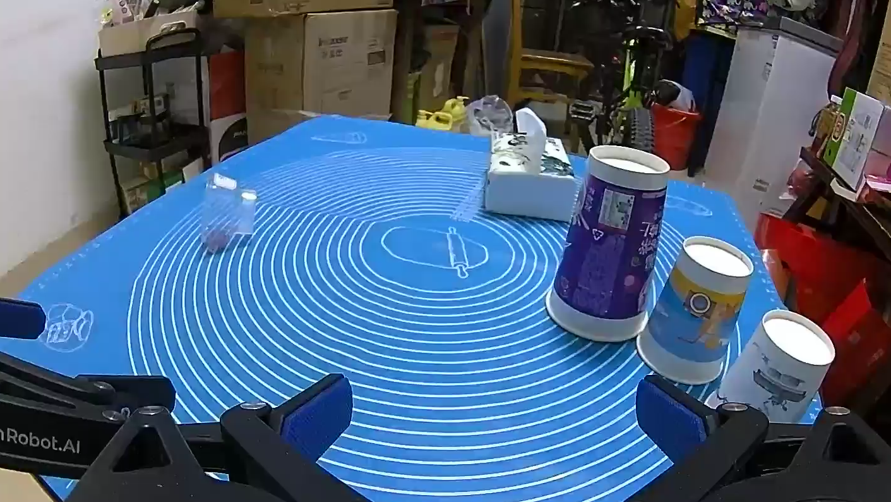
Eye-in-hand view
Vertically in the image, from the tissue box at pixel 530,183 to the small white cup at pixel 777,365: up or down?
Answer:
Down
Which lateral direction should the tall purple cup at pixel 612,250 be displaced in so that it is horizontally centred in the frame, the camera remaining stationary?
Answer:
Left
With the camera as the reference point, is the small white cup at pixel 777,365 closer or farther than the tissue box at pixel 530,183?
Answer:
Closer
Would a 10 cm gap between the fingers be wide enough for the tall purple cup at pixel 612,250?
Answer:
Yes
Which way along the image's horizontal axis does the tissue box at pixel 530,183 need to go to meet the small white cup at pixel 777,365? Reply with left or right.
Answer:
Right
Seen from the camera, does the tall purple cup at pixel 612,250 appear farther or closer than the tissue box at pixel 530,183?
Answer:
Closer
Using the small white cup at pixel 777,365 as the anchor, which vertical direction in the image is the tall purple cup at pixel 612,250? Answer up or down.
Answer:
Up
